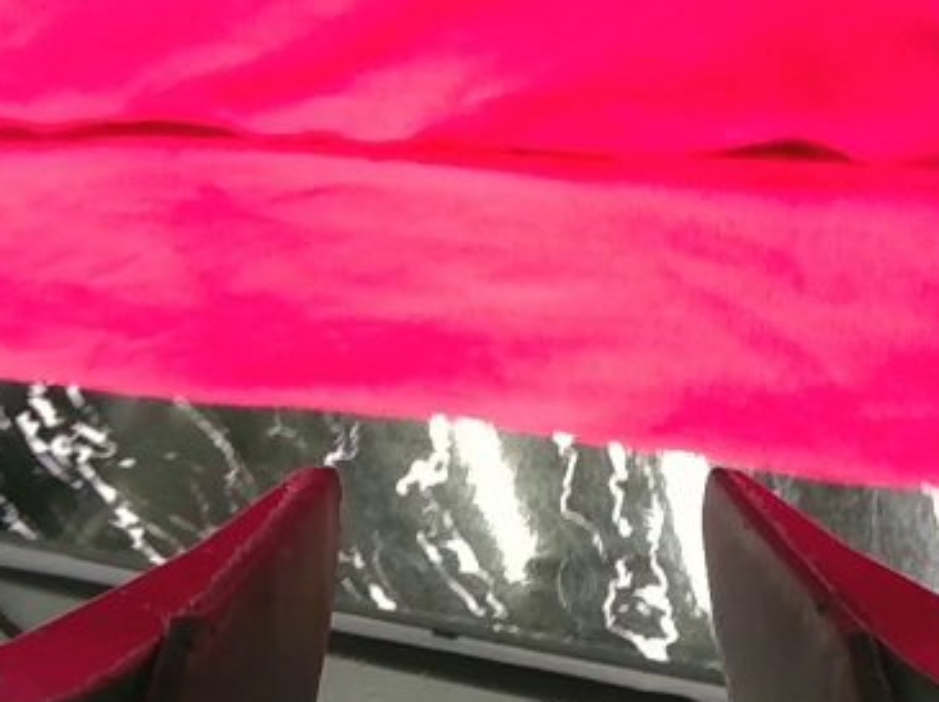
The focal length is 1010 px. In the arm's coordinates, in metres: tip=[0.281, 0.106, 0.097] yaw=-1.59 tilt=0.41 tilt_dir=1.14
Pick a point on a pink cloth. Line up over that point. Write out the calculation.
Pink cloth: at (809, 101)
Spot straight below the gripper: (664, 213)
Error right in the picture: about 0.024 m
Error up in the picture: about 0.029 m
Picture right, in the arm's axes = (cos(yaw), sin(yaw)) = (cos(-1.59), sin(-1.59)) = (-0.019, -1.000)
Picture up, in the arm's axes = (-sin(yaw), cos(yaw)) = (1.000, -0.019)
Move = error right * picture right + error up * picture up = 0.024 * (-0.019, -1.000) + 0.029 * (1.000, -0.019) = (0.029, -0.025) m
Target = tip + move = (0.281, 0.106) + (0.029, -0.025) = (0.310, 0.081) m
Distance to move = sqrt(0.029^2 + (-0.025)^2) = 0.038 m
Already lined up (within 0.02 m)? 0.038 >= 0.02, so no
